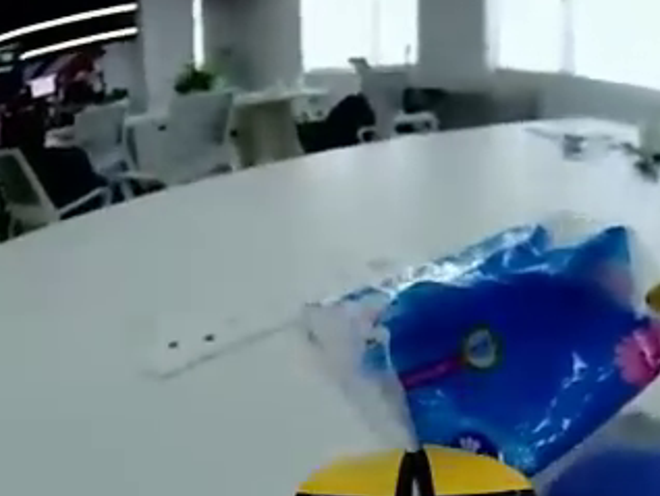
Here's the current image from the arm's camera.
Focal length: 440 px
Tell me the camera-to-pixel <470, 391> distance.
0.13m

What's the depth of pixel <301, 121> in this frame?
2.64m

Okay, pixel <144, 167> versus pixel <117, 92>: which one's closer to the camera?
Pixel <144, 167>

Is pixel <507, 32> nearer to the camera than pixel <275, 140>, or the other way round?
Pixel <507, 32>

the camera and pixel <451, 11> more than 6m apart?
No

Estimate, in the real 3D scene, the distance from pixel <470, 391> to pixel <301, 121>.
2.65m

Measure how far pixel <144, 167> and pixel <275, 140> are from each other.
0.93m

